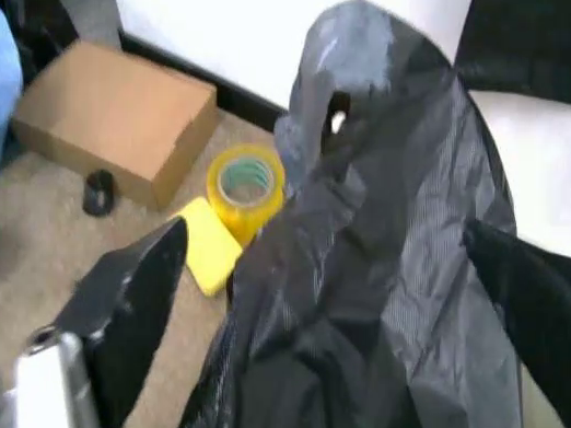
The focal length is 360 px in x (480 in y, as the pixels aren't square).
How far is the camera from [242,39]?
0.581 meters

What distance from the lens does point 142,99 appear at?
598mm

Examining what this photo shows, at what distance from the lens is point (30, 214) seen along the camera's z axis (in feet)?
1.787

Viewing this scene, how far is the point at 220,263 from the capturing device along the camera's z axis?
47.8cm

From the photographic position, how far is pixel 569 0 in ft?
1.062

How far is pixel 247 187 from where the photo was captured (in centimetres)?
56.0

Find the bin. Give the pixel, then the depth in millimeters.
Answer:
(566, 180), 437 millimeters

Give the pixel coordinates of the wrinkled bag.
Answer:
(379, 311)

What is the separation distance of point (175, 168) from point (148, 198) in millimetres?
55

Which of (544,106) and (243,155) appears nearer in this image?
(544,106)

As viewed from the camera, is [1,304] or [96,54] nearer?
[1,304]

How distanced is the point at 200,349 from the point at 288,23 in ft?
1.194

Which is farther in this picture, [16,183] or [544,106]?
[16,183]

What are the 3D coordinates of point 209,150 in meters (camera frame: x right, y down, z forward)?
(-0.132, -0.083, 0.623)

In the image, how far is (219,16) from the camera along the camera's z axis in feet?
1.904

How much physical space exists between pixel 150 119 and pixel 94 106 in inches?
4.00

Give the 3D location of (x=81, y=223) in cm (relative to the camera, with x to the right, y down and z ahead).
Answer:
(-30.9, 1.1, 53.9)

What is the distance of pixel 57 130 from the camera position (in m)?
0.565

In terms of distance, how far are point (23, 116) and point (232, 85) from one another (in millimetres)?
342
